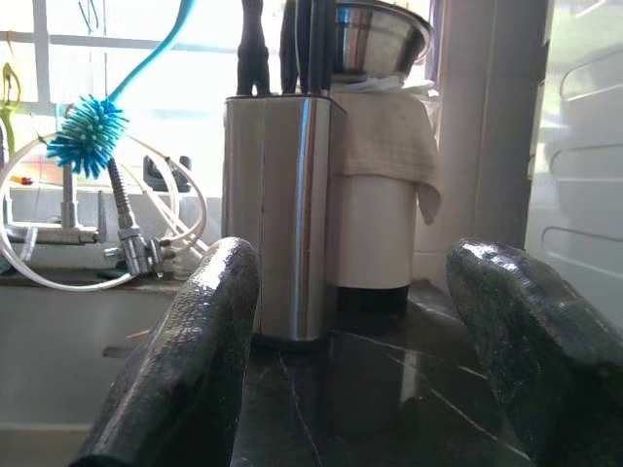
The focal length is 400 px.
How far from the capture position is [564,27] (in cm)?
42.6

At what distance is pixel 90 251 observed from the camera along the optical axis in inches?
23.51

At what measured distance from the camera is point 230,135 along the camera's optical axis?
37.3 cm

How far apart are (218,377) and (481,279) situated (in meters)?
0.057

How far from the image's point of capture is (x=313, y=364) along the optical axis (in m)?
0.347

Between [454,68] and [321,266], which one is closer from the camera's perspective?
[321,266]

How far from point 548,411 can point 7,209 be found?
69.9cm

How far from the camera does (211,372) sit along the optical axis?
0.060 metres

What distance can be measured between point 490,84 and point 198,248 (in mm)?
516

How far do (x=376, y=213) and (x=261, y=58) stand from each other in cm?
21.8

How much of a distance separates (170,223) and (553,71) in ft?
1.685

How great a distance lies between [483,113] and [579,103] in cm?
22.8

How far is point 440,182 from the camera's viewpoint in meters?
0.449

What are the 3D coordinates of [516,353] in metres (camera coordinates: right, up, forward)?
(0.038, -0.023, 0.071)

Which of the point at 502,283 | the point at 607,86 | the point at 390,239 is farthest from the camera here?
the point at 390,239

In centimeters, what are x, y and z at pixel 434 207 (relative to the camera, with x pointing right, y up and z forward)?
(14.6, 2.3, 46.1)

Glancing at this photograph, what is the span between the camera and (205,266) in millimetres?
82

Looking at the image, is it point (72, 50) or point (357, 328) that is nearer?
point (357, 328)

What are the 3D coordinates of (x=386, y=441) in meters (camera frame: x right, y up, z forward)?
(0.048, -0.136, 0.245)

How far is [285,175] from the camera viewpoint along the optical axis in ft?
1.169

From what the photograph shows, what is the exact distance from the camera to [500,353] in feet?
0.251

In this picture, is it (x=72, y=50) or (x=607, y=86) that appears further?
(x=72, y=50)

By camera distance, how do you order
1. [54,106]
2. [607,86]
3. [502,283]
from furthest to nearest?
[54,106] > [607,86] > [502,283]
